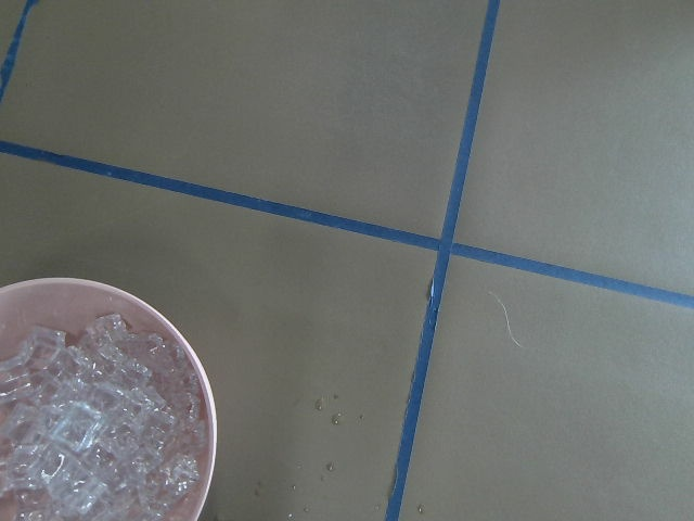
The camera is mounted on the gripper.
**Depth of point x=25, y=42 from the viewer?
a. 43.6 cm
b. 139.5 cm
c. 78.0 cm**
a

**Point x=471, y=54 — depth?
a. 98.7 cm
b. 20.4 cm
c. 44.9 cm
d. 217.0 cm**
c

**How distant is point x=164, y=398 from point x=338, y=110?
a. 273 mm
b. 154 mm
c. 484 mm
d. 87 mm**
a

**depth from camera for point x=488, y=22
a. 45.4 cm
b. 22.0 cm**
a

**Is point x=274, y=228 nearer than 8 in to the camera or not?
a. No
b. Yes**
a

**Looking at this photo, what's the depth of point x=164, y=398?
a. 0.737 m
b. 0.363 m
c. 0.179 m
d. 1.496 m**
b

